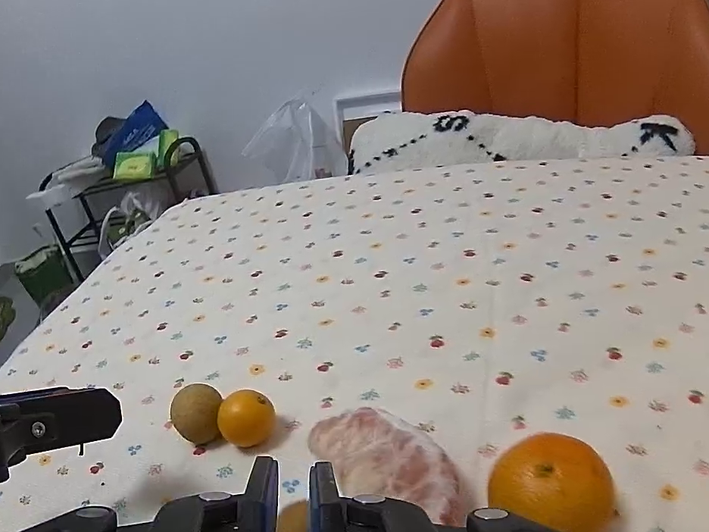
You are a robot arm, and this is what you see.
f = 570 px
**Question:** How far from the camera would you say the small orange fruit is?
**Answer:** It's 240 mm away.

**Question:** How far from the camera would you say the longan is?
**Answer:** It's 251 mm away.

**Question:** I'm curious how wide the small orange fruit is.
**Answer:** I'd say 26 mm.

